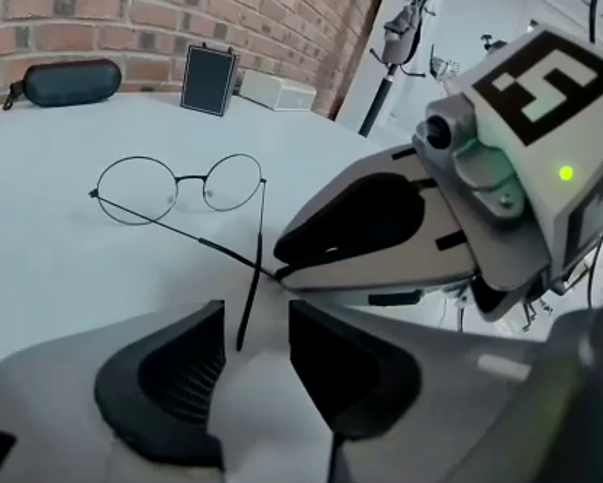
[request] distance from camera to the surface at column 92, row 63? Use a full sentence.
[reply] In this image, the depth of the surface at column 92, row 63 is roughly 16.9 centimeters.
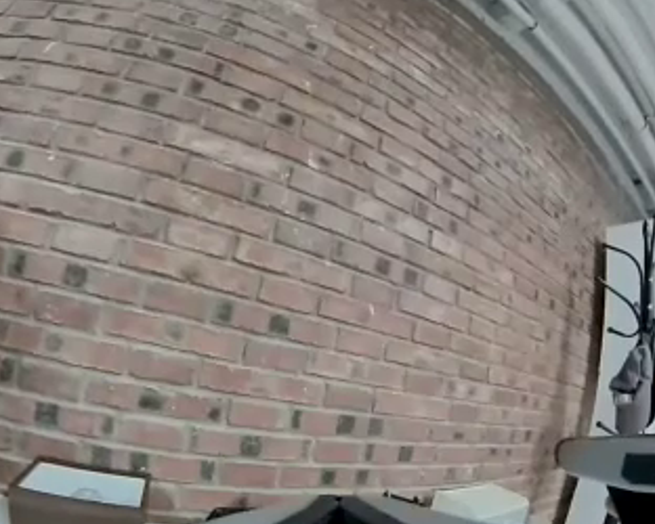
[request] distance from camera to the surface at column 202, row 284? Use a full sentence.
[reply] In this image, the depth of the surface at column 202, row 284 is roughly 53.5 centimeters.
